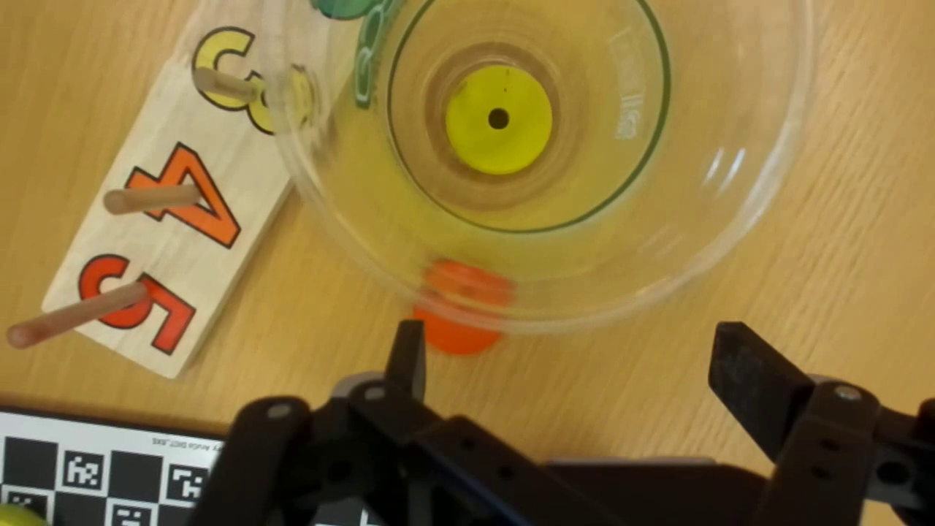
### Does the flat yellow disc measure wider than 3 in across? Answer yes or no.
no

### Estimate the distance between the camera and the flat yellow disc. (Unit: inches) Tell me briefly.
Looks like 7.4 in.

